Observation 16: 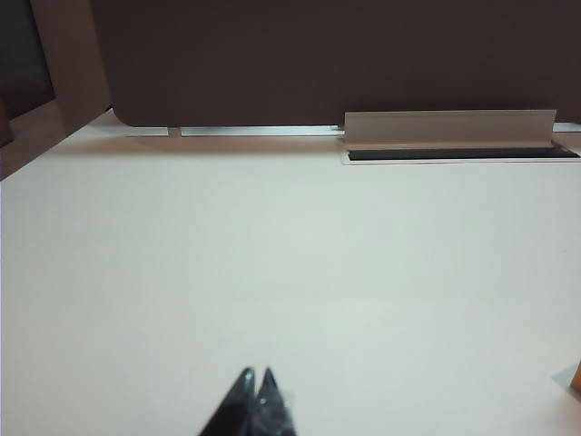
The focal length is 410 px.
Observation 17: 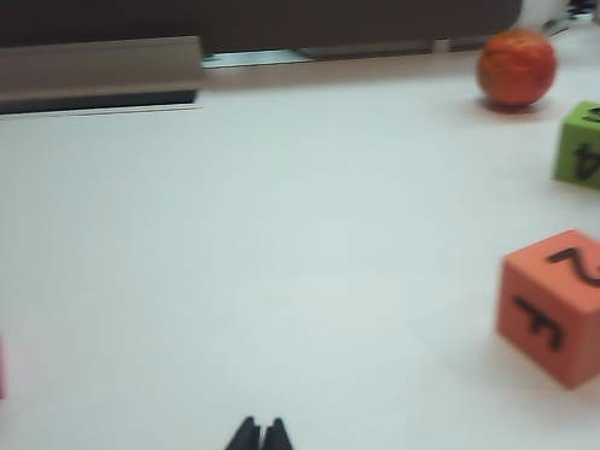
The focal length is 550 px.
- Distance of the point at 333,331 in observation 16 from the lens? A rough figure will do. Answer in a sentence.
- The point at 333,331 in observation 16 lies at roughly 328 mm from the camera.
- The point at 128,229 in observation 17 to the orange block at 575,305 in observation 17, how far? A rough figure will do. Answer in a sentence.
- The point at 128,229 in observation 17 and the orange block at 575,305 in observation 17 sit about 313 mm from each other.
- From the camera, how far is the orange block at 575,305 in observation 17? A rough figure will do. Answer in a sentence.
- The camera sees the orange block at 575,305 in observation 17 at a depth of 240 mm.
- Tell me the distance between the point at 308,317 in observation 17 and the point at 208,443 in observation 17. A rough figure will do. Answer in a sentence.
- The point at 308,317 in observation 17 and the point at 208,443 in observation 17 sit about 94 mm from each other.
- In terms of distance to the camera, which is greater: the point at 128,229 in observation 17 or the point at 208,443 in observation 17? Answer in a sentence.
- Of the point at 128,229 in observation 17 and the point at 208,443 in observation 17, the camera is farther from the point at 128,229 in observation 17.
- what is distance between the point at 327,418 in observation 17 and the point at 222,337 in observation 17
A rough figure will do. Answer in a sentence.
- The estimated distance from the point at 222,337 in observation 17 to the point at 327,418 in observation 17 is 83 mm.
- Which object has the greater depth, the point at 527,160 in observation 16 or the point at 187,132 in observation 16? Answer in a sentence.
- Comparing the point at 527,160 in observation 16 with the point at 187,132 in observation 16, the object at greater depth is the point at 187,132 in observation 16.
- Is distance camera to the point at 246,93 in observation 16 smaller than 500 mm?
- no
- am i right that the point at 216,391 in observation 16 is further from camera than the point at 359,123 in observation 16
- no
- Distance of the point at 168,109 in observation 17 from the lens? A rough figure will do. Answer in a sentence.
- The range from the camera to the point at 168,109 in observation 17 is 640 mm.
